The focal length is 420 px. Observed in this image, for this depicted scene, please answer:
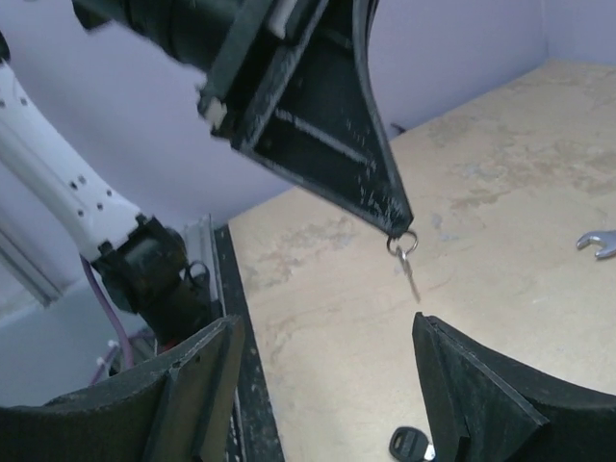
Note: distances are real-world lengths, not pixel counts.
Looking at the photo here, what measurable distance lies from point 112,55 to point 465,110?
23.13 inches

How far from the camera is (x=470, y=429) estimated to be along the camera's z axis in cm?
8.5

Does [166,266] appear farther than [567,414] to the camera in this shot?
Yes

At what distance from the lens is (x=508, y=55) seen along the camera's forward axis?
79.0 cm

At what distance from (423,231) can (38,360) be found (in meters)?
0.562

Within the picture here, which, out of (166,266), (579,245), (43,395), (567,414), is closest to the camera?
(567,414)

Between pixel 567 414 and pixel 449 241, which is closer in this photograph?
pixel 567 414

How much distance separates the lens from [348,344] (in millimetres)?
412

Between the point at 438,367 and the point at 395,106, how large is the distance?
73.4cm

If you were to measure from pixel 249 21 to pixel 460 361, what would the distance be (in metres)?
0.144

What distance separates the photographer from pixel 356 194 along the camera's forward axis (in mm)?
190

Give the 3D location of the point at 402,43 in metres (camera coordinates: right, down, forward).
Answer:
(0.169, -0.331, 0.733)

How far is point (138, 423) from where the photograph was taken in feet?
0.218

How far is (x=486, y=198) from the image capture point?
513 millimetres

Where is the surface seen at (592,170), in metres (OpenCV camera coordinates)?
(0.340, -0.072, 0.476)

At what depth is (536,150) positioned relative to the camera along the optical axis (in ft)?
1.820

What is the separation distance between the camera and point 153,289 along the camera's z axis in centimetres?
45.3
